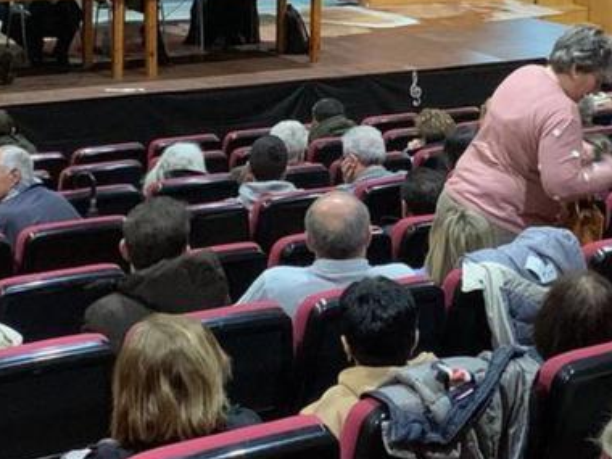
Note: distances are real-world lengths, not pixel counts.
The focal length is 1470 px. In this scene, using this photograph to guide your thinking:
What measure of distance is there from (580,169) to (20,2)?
5.93 m

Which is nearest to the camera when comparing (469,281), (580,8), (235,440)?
(235,440)

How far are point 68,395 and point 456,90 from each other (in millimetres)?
7291

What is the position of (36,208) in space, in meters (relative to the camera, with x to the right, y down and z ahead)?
(-0.92, -0.07, 5.12)

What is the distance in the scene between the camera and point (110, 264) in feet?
14.6

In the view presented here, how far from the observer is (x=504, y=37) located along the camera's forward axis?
1146cm

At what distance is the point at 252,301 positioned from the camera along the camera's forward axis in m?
3.87

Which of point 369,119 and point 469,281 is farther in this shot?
point 369,119

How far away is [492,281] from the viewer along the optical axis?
12.0ft

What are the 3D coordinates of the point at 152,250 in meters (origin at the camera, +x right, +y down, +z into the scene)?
(-0.41, 0.06, 3.99)

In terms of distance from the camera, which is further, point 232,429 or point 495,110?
point 495,110

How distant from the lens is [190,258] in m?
3.88

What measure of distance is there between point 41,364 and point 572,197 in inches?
70.9

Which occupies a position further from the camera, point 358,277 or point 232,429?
point 358,277

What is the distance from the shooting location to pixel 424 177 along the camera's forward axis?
4.98 metres

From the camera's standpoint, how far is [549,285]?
3643mm

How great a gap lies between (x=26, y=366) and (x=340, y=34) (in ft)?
28.7

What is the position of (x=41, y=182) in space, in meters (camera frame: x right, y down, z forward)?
(-0.96, -0.17, 5.44)

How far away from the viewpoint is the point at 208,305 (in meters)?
3.85

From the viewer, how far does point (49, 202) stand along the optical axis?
5165mm

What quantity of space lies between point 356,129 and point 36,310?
99.6 inches

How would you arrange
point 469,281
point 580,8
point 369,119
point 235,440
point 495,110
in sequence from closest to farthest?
point 235,440 < point 469,281 < point 495,110 < point 369,119 < point 580,8

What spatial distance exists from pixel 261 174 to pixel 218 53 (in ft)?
16.1
